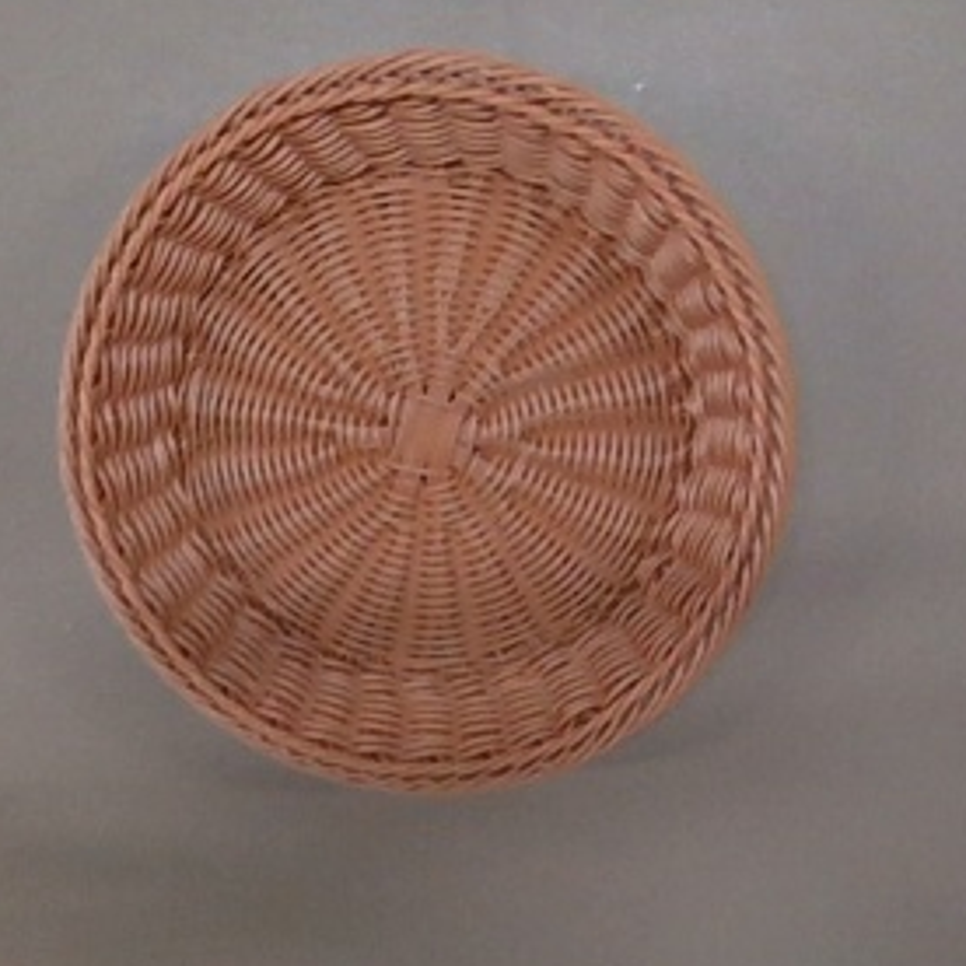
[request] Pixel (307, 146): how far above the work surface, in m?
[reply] 0.038 m.
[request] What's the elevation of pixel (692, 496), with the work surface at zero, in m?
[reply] 0.024 m.
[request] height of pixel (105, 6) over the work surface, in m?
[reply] 0.000 m.
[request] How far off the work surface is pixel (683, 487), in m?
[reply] 0.019 m.
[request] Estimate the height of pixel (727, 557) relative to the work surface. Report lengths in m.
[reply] 0.051 m.
